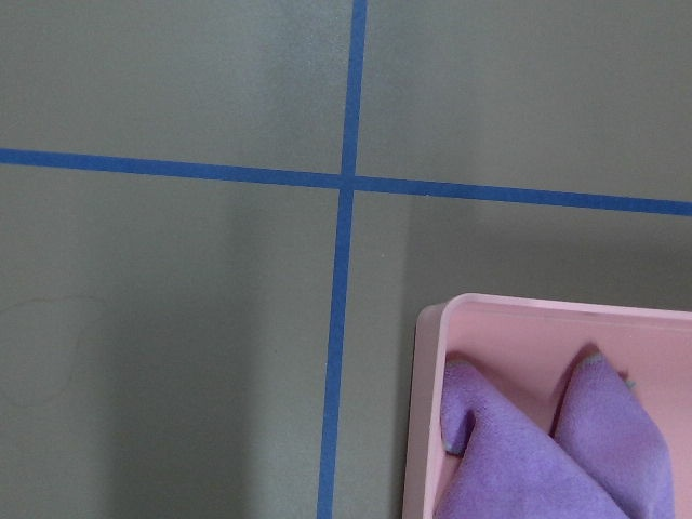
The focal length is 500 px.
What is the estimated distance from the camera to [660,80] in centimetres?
36.0

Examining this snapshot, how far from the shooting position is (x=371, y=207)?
0.343 metres

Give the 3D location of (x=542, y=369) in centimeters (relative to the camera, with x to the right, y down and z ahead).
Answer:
(13.2, 7.6, 34.0)

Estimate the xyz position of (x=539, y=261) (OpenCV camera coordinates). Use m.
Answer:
(0.133, 0.002, 0.348)

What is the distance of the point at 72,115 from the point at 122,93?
0.117 feet

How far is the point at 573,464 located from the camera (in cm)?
27.3

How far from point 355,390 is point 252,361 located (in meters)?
0.071

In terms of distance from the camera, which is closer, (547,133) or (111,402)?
(111,402)

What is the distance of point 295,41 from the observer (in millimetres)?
346

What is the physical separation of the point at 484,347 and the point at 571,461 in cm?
8.6

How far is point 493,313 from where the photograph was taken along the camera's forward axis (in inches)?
13.27

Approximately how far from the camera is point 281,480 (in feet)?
1.081

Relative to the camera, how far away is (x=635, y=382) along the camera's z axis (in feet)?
1.128

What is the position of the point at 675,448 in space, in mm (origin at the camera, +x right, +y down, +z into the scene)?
(227, 132, 344)

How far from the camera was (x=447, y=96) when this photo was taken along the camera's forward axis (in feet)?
1.149

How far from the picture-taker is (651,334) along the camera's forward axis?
34.6 cm

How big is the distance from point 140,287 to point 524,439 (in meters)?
0.256

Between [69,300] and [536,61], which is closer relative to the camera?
[69,300]

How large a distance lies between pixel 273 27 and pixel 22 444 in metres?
0.323

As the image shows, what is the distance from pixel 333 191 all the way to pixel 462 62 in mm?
130
